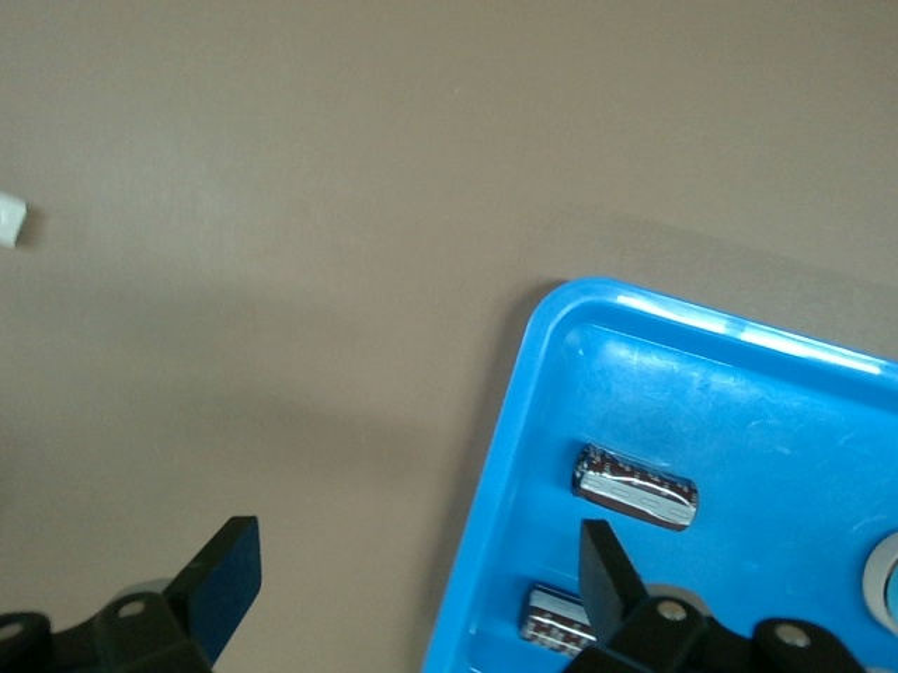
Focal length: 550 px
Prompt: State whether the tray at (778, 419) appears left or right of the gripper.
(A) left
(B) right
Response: (B)

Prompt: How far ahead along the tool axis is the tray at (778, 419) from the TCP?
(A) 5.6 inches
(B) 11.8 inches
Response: (A)

